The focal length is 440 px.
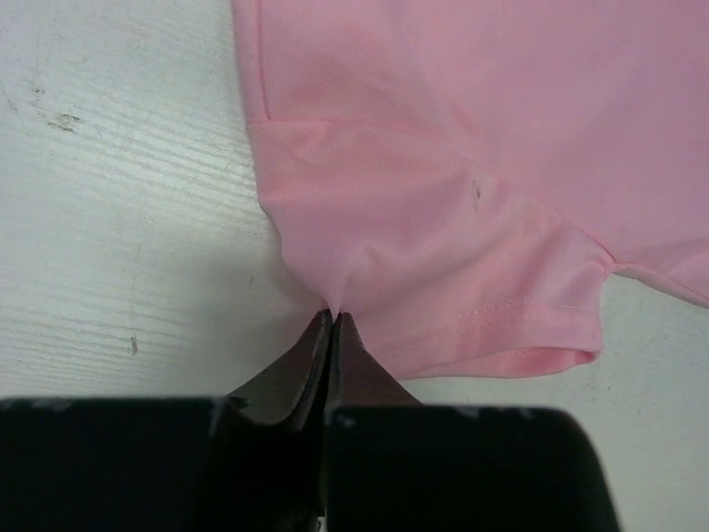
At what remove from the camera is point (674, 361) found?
0.755ft

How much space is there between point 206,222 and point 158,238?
1.8 cm

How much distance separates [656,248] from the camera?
0.212 metres

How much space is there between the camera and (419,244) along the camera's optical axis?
0.562ft

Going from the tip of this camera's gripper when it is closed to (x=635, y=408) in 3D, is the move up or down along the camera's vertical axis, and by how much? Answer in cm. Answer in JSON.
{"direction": "down", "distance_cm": 5.4}

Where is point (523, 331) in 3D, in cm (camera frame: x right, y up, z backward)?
(7.3, -2.6, -18.4)

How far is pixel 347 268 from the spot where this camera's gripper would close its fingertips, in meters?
0.024

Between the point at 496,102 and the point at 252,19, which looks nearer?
the point at 252,19

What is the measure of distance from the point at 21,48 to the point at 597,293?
0.801 ft

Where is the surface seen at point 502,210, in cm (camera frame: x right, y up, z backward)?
(6.4, 2.6, -18.6)

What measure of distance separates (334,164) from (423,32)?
0.212ft

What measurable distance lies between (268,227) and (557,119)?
0.136 m

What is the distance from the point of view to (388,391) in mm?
81

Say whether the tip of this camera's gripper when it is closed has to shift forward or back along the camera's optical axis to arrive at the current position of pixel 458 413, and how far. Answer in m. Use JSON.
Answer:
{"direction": "back", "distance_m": 0.117}

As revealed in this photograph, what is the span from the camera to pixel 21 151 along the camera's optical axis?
144 mm

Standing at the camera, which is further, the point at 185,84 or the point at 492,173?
the point at 492,173

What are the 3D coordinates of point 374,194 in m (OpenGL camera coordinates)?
(0.009, 0.030, -0.169)

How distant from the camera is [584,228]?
20.1 centimetres

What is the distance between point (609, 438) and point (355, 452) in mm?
242

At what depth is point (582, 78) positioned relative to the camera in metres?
0.196

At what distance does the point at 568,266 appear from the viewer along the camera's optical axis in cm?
19.3

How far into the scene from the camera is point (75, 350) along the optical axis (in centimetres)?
15.1

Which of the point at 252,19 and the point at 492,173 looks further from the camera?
the point at 492,173

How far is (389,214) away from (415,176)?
1.9cm

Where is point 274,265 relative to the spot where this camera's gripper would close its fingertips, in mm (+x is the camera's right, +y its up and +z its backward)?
(-25, 19, -19)
